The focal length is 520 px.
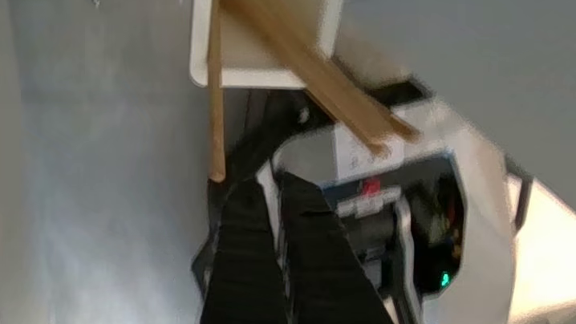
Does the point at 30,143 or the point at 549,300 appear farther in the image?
the point at 549,300

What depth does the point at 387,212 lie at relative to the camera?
87.4cm

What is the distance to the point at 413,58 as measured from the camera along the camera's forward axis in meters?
0.404

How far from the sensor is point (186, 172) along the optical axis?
0.966m

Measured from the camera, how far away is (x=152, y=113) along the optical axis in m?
0.870

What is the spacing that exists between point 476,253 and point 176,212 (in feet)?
1.808

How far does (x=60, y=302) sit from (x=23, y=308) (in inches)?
15.20

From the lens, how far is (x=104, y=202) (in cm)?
96.5

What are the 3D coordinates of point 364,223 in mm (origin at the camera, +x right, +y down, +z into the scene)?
(123, 102, 871)

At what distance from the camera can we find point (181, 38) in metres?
0.826

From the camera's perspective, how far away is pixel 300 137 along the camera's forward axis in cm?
73.2

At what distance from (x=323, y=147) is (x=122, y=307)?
653 millimetres

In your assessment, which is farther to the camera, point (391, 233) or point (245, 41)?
point (391, 233)

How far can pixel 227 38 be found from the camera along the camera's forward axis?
0.316 m

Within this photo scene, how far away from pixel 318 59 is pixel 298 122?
452mm

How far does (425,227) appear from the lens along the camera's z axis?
96.0 centimetres

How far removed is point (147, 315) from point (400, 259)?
1.941 ft

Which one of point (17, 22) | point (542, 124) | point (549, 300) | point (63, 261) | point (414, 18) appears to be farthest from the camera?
point (549, 300)

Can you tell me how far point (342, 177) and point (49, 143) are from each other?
19.38 inches

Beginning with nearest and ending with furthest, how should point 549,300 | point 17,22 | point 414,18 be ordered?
point 414,18 → point 17,22 → point 549,300

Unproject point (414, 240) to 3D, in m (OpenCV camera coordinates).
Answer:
(0.224, 0.143, 0.964)

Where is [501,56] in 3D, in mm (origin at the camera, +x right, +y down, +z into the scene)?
(119, -58, 318)

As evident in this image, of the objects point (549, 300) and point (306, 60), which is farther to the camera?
point (549, 300)
